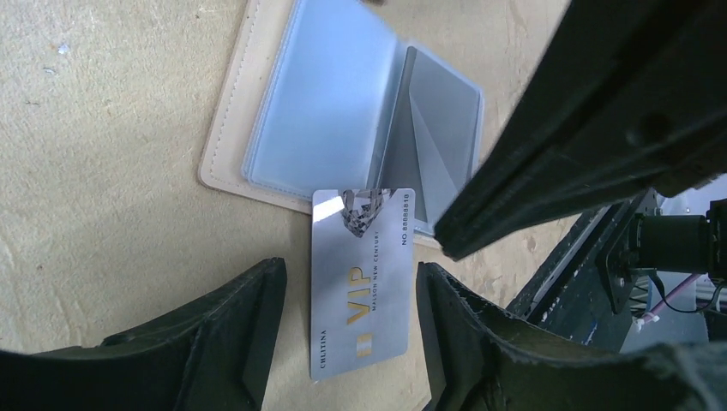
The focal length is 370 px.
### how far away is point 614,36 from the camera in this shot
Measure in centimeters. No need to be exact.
9cm

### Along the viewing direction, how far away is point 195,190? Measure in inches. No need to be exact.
5in

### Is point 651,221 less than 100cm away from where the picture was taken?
yes

